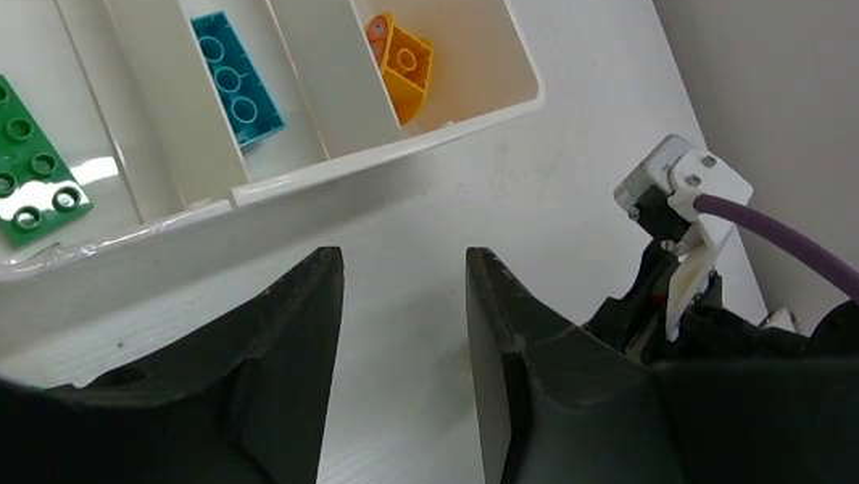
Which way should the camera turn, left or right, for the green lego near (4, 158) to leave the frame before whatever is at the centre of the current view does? right
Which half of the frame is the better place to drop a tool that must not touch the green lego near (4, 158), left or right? right
